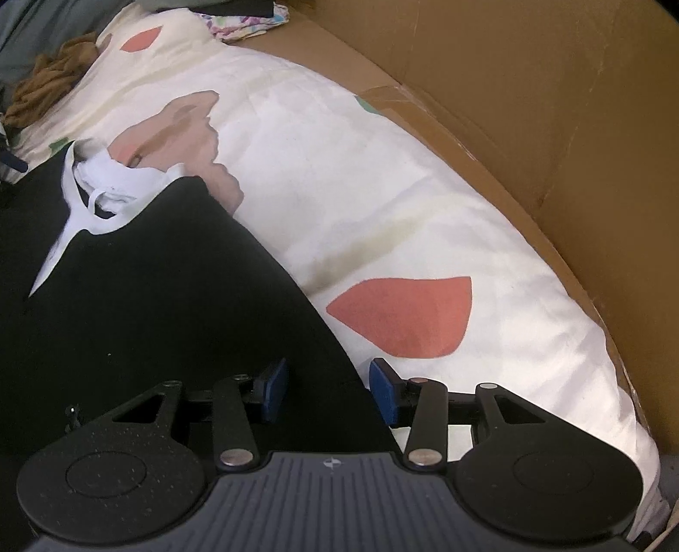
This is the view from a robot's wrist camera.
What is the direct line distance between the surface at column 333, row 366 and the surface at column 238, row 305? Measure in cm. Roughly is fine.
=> 6 centimetres
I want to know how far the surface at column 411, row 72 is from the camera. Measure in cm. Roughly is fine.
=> 27 centimetres
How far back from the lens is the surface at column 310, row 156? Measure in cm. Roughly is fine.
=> 22 centimetres
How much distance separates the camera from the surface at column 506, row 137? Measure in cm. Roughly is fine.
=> 20 centimetres
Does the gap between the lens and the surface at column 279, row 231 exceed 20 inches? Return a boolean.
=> false
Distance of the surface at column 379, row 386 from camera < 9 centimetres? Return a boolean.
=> false
